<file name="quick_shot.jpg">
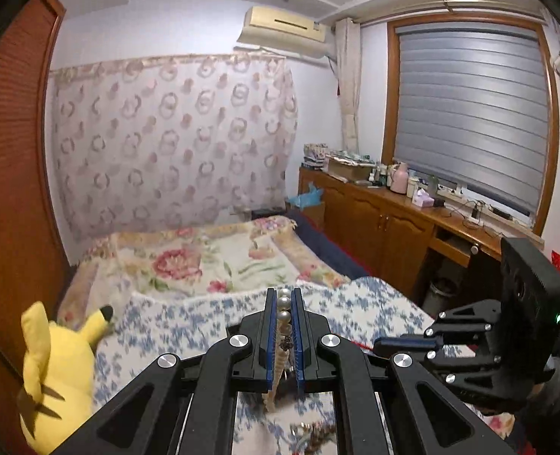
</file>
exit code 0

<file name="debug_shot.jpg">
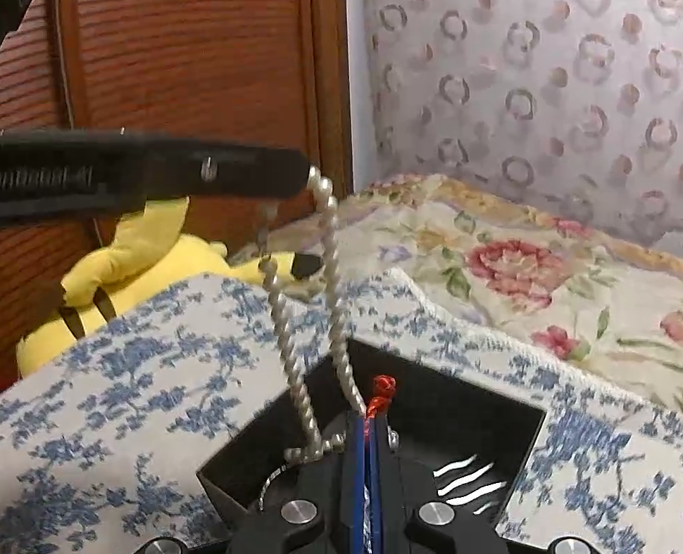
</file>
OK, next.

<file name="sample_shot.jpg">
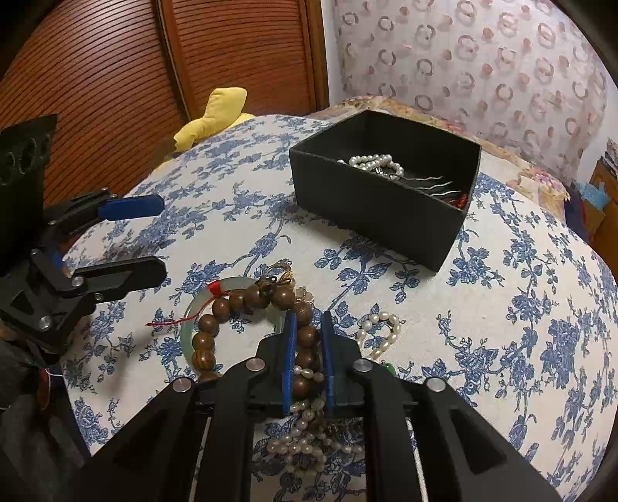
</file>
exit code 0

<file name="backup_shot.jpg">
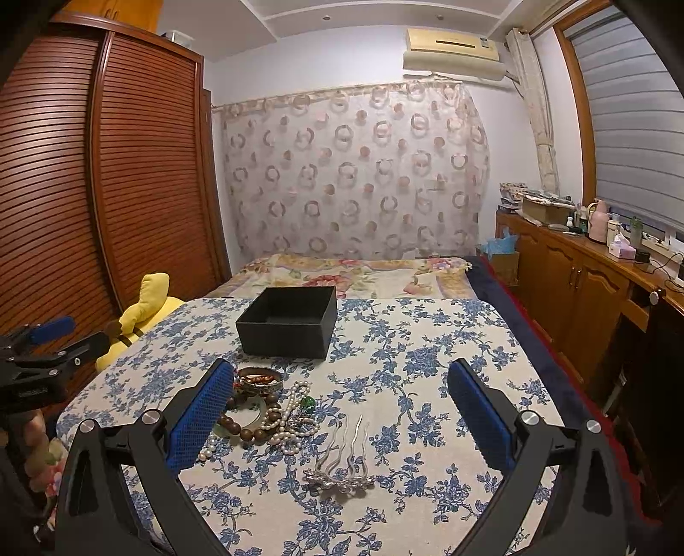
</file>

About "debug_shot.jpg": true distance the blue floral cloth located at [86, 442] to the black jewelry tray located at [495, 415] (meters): 0.28
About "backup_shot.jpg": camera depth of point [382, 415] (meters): 0.26
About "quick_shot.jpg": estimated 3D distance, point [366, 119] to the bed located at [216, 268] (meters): 1.94
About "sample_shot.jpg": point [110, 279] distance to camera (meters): 0.09
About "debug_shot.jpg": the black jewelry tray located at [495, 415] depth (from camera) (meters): 0.22
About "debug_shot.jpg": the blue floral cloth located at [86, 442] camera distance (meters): 0.27
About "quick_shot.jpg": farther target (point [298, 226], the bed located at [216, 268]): point [298, 226]
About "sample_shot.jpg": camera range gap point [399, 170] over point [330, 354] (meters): 0.13
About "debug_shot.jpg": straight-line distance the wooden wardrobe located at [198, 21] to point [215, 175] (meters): 0.97
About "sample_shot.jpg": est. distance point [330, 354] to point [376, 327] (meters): 0.06
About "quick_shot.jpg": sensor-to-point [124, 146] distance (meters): 1.53
